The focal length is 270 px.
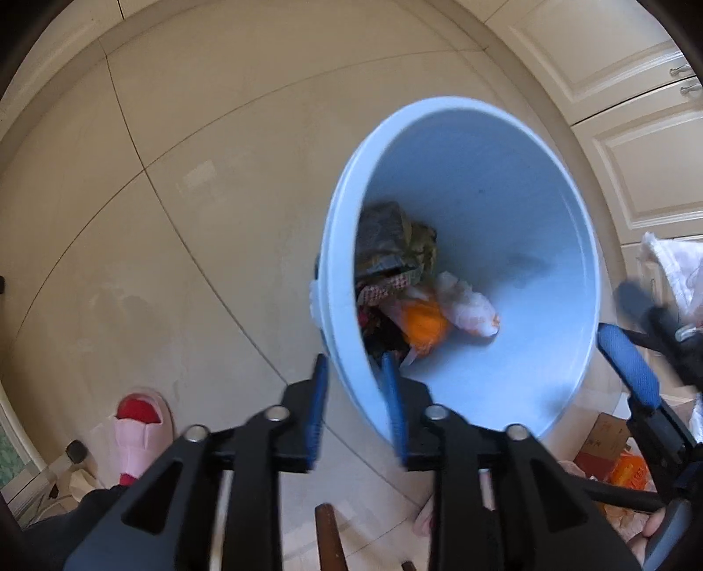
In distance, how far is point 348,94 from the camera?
1.307ft

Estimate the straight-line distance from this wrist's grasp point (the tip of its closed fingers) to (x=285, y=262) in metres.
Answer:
0.268

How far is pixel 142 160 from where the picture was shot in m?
0.300

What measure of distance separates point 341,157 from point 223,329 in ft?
1.041

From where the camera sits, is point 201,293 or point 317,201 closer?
point 201,293

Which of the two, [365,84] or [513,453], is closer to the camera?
[513,453]

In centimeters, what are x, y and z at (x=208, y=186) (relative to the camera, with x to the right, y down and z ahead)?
(-21.7, -15.9, 33.8)

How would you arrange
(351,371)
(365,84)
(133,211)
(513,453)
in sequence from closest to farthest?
(513,453)
(351,371)
(133,211)
(365,84)

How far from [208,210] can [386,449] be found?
0.474 meters

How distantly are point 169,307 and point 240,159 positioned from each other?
243 mm

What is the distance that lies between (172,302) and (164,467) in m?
0.344

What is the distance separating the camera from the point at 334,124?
0.391 metres

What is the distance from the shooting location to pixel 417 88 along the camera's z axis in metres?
0.440

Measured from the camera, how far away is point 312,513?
34.8 cm

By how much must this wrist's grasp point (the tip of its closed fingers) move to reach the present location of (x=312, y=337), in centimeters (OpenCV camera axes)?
(-6.0, 2.7, 24.9)

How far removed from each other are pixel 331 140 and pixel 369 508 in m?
0.644

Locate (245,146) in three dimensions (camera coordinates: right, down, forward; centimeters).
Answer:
(-17.0, -22.8, 35.2)

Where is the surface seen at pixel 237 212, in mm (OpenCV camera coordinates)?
(-169, -117, 351)

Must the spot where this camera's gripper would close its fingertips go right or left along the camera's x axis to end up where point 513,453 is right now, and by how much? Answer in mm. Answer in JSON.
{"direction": "right", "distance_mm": 44}

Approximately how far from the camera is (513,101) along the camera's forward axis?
53.3cm

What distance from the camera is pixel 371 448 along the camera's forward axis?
1.310 ft

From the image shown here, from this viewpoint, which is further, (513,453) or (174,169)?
(174,169)

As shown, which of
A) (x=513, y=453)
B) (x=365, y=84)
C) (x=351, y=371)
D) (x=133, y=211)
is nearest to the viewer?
(x=513, y=453)

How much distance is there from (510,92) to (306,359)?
89.0cm

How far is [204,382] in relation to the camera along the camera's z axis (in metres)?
0.334

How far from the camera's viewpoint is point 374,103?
0.412 metres

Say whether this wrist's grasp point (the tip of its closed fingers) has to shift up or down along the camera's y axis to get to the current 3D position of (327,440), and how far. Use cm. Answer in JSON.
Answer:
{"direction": "down", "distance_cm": 19.5}
